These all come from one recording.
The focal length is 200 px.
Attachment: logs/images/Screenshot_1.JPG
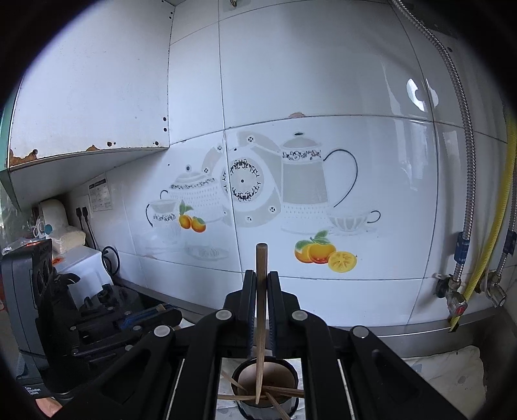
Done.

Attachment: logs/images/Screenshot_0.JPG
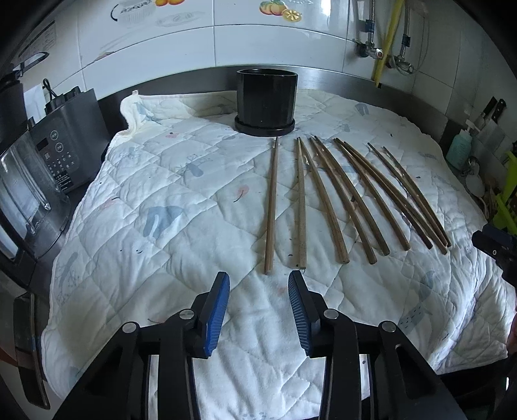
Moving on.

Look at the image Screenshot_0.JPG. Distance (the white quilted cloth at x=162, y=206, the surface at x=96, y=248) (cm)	9.4
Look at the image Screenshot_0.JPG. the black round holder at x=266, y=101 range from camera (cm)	27.0
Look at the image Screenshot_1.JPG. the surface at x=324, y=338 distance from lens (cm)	6.2
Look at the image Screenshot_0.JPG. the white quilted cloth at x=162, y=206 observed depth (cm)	20.1
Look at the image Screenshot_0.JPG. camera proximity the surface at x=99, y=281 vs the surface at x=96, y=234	surface at x=99, y=281
